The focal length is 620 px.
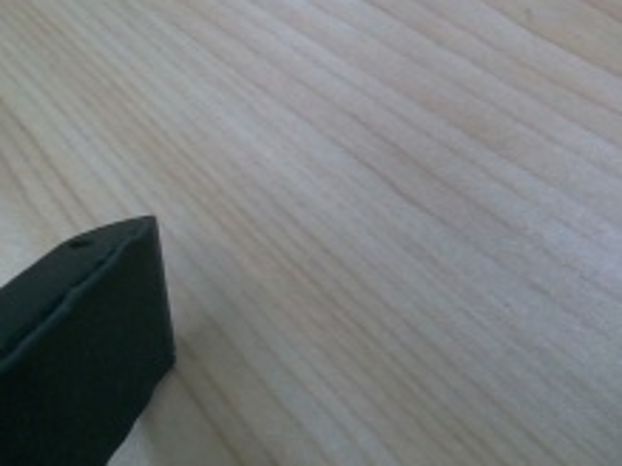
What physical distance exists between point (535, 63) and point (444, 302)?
5.2 cm

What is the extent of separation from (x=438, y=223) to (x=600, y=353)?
0.033 m

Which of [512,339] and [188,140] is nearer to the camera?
[512,339]

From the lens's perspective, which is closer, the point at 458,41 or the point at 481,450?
the point at 481,450

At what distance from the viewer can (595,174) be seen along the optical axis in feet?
0.336

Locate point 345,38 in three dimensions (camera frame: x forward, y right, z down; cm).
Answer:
(12.2, 0.7, -3.9)

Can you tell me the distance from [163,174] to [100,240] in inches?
1.36

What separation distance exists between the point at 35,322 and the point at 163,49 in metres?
0.076

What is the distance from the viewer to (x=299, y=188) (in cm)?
11.0

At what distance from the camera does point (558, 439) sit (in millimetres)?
88

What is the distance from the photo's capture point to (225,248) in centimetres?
10.8

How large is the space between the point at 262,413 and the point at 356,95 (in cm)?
5.9

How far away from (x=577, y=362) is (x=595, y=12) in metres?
0.072

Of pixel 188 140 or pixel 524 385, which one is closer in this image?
pixel 524 385

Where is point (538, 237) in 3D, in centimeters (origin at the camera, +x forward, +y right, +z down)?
(10.0, 3.8, 0.1)

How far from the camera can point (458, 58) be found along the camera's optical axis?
116 mm

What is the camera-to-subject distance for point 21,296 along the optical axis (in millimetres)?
71

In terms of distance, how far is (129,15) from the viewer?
0.431 ft

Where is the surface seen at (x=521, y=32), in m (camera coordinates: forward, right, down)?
(0.117, 0.042, -0.040)

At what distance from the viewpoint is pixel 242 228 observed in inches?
4.27

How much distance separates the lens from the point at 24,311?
2.67 inches
